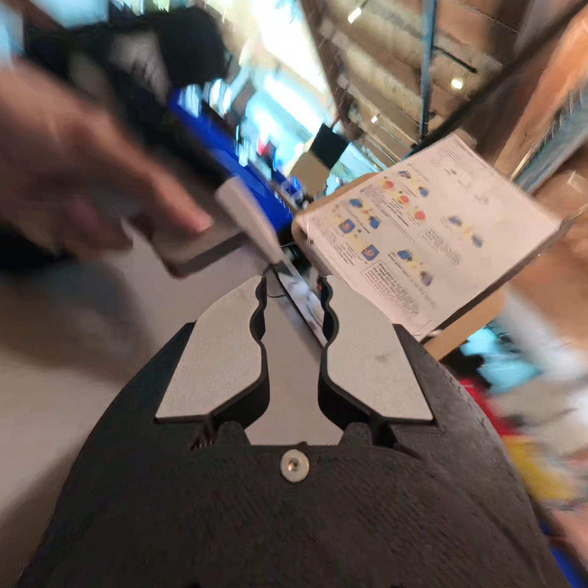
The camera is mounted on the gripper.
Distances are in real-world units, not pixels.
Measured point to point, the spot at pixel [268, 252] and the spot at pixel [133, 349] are 114mm apart.
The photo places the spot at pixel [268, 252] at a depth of 154mm.
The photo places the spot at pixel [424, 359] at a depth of 79mm.
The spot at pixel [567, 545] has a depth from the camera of 1250mm.
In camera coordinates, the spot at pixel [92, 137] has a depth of 112mm.
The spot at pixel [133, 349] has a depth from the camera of 168mm.
